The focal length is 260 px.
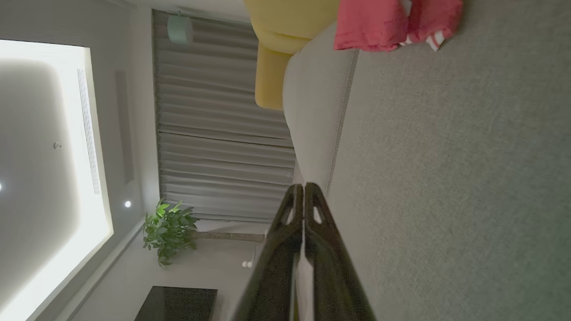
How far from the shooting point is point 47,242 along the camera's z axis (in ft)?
7.871

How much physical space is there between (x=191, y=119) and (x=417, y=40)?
3.867 m

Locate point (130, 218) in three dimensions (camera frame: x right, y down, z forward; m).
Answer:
(-2.275, 0.863, 3.846)

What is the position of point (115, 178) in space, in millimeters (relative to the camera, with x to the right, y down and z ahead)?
(-2202, 242, 3422)

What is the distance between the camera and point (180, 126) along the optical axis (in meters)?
3.771

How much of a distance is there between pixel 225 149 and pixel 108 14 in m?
2.039

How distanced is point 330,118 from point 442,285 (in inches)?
19.52

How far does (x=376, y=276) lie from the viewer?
222mm

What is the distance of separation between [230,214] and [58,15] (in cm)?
310.1

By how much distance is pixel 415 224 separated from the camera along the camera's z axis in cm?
17.8

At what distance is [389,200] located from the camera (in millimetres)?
217

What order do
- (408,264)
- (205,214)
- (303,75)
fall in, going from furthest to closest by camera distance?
(205,214), (303,75), (408,264)

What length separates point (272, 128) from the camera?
383.5 cm

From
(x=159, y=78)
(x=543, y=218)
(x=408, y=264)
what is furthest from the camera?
(x=159, y=78)

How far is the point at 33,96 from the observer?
216.4 centimetres

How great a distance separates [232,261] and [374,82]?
351.4 cm

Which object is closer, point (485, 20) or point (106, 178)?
point (485, 20)

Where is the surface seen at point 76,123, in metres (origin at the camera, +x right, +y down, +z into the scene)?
(-2.085, -0.364, 2.645)

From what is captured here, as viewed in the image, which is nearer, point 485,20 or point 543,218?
point 543,218

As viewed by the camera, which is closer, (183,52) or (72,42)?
(72,42)

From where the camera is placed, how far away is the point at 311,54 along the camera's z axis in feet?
3.181

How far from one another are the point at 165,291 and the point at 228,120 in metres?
2.284

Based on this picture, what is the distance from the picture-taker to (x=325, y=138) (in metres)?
0.630
